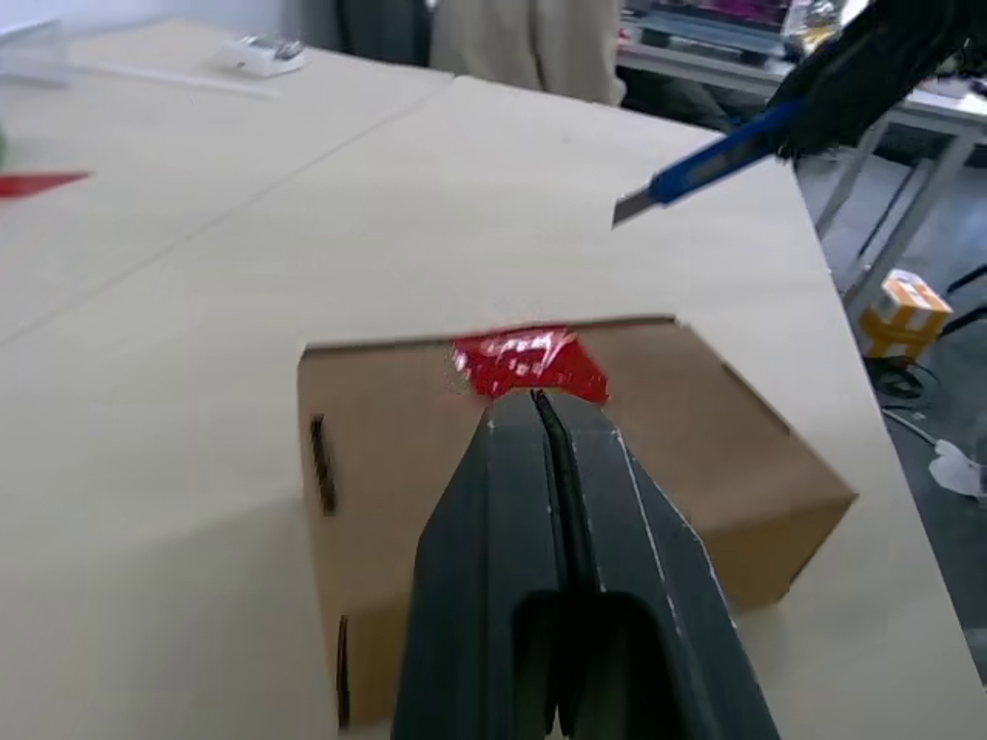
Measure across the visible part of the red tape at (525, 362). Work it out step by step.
Physical size ~ 4.6 cm
Endpoints: (453, 361), (598, 365)
Apparent size = sqrt((598 - 453)**2 + (365 - 361)**2) = 145 px
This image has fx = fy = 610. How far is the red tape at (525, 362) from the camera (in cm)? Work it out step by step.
Depth = focal length * physical size / apparent size = 610 * 4.6 / 145 = 19.4 cm
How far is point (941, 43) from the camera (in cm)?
19.6
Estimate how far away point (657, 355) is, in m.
0.21
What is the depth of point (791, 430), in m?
0.18
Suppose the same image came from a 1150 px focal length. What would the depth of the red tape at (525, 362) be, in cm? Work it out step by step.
Depth = focal length * physical size / apparent size = 1150 * 4.6 / 145 = 36.5 cm
